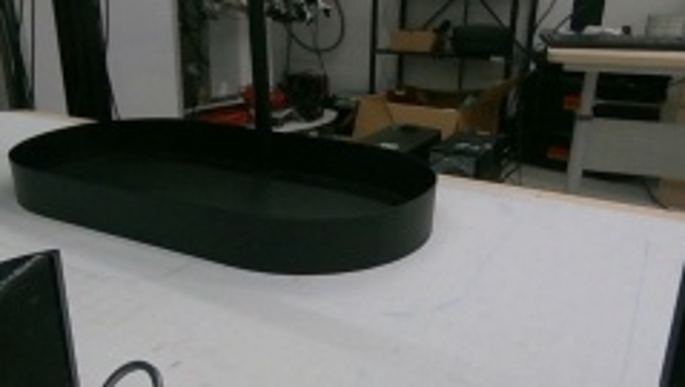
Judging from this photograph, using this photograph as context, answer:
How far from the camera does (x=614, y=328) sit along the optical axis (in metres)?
0.27

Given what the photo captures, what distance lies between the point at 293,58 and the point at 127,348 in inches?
139.36

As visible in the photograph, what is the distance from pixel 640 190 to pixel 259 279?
260.6 centimetres

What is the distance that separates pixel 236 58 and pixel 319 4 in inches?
20.62

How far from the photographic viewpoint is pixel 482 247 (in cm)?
34.8

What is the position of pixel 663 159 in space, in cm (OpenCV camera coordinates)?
(85.7, -8.8, 174.2)

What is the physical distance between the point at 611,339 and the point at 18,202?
1.151 feet

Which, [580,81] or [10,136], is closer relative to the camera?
[10,136]

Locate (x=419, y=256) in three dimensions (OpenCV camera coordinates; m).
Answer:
(0.041, 0.034, 0.334)

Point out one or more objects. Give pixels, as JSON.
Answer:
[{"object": "tray", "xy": [222, 210]}]

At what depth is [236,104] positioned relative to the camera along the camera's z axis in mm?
3311

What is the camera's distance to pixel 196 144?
49.3 centimetres

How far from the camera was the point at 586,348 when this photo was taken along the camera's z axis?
0.820 ft

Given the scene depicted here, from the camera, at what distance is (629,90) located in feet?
8.26

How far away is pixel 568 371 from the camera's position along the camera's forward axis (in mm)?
235

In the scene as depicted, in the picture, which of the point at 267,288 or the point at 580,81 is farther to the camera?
the point at 580,81

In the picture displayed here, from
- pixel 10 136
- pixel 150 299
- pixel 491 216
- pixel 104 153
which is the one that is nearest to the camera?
pixel 150 299

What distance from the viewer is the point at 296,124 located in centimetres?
311.7
